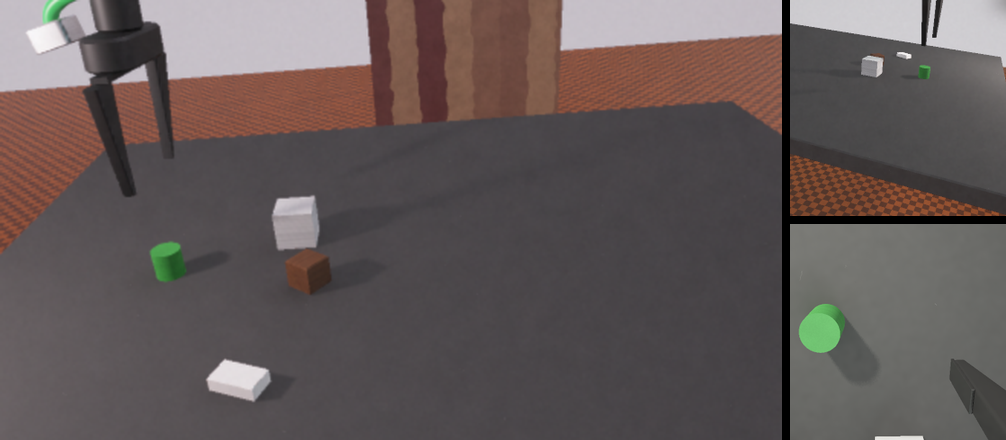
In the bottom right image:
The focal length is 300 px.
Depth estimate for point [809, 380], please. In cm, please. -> 24.7 cm.
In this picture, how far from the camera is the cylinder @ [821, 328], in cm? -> 20.3 cm.
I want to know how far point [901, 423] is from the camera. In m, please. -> 0.263 m.
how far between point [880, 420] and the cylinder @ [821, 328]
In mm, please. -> 105 mm.
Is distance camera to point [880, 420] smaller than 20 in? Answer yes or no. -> Yes.
